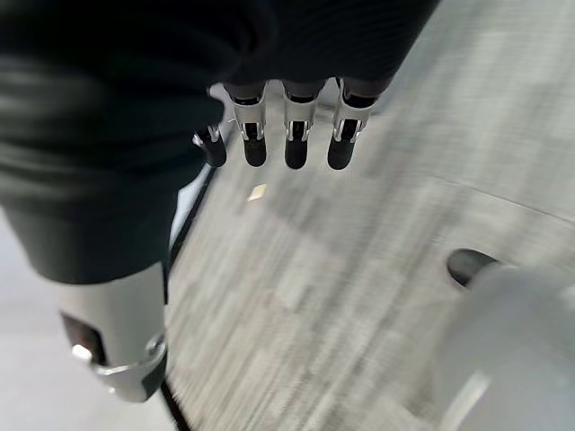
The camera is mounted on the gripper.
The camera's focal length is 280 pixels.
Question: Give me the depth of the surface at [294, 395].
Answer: 72.4 cm

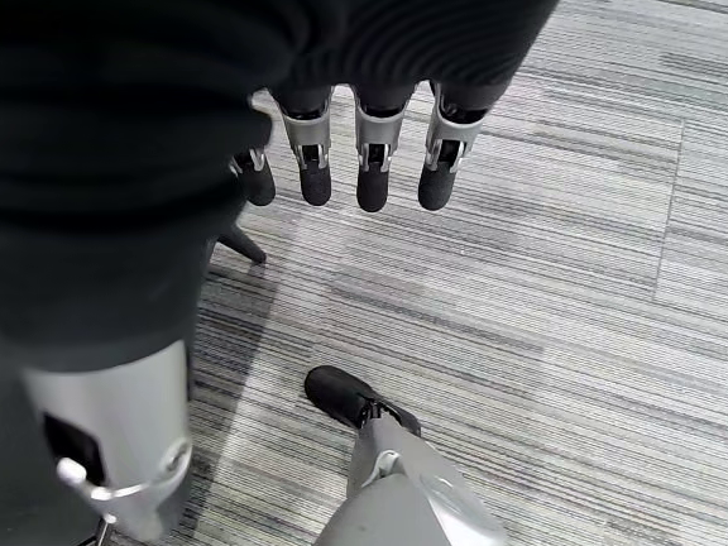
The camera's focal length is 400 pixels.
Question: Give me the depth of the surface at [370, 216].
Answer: 66.0 cm

